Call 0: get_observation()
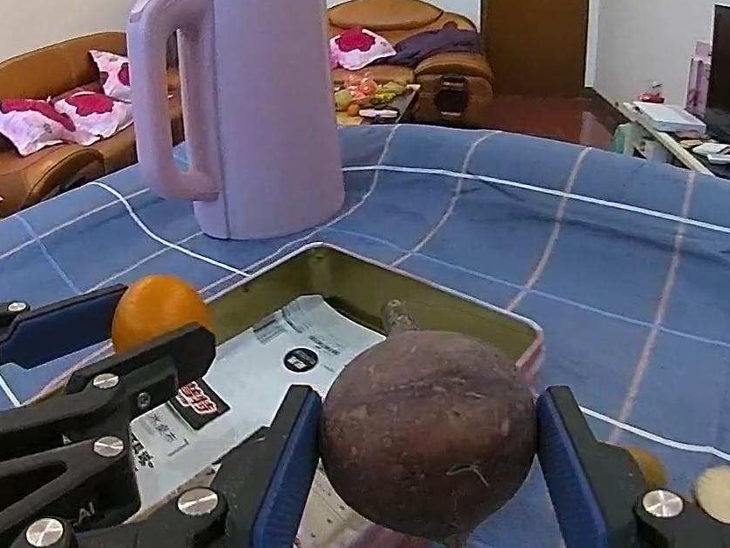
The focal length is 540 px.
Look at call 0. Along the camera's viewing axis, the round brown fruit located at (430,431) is 9.7 centimetres out.
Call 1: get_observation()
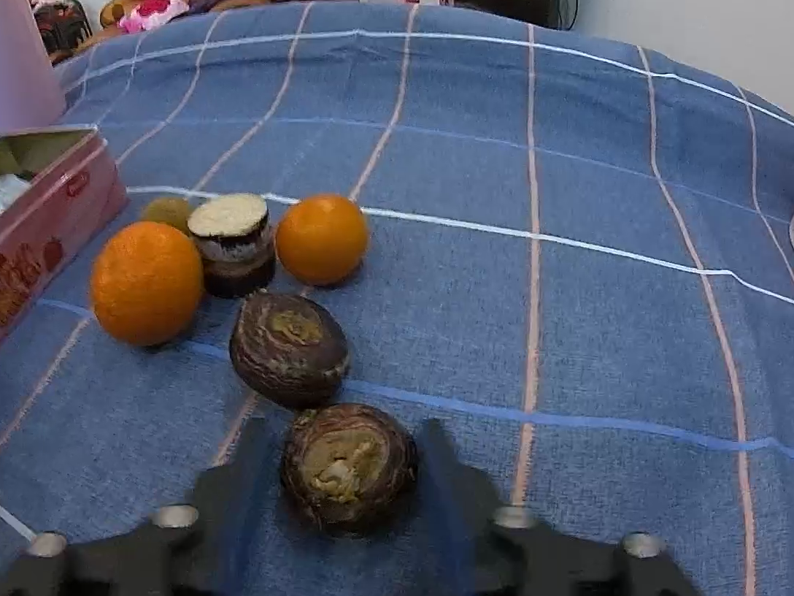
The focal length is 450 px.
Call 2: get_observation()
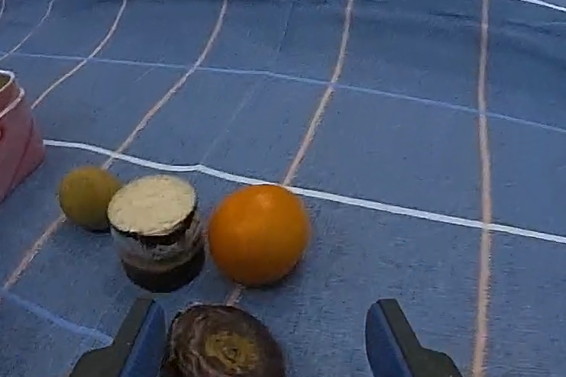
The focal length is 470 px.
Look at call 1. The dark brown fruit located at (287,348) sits 12.8 centimetres from the camera.
